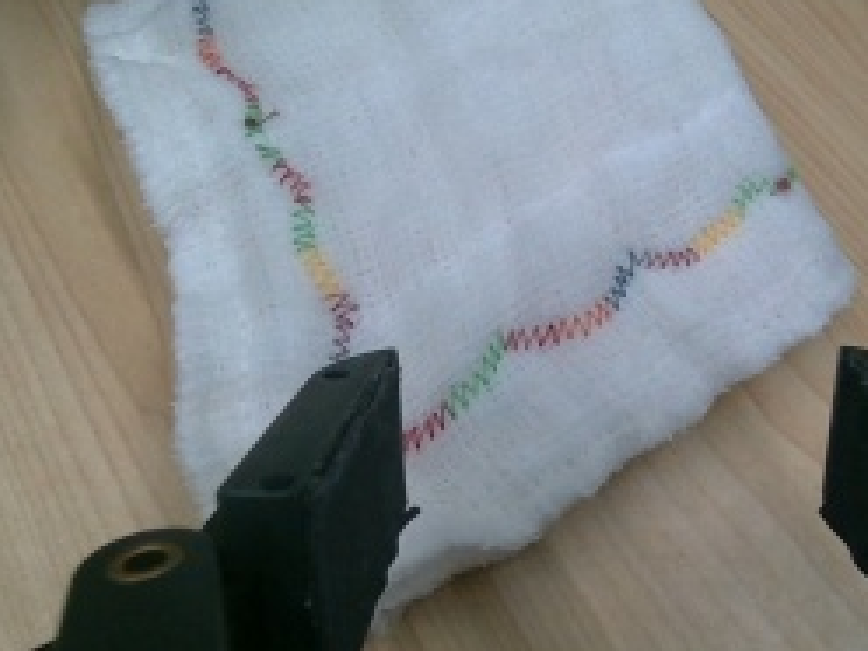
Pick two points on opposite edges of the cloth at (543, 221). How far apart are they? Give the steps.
Actual size ≈ 12.6 cm
Endpoints: (176, 324), (782, 155)
Apparent size = √((782 − 176)² + (324 − 155)²) = 629 px
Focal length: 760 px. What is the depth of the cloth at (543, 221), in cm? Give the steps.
Depth = focal length × actual size / apparent size = 760 × 12.6 / 629 = 15.2 cm
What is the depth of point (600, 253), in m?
0.149
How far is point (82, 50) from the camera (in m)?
0.177
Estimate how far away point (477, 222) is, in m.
0.148
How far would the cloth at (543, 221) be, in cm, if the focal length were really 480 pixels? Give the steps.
Depth = focal length × actual size / apparent size = 480 × 12.6 / 629 = 9.6 cm
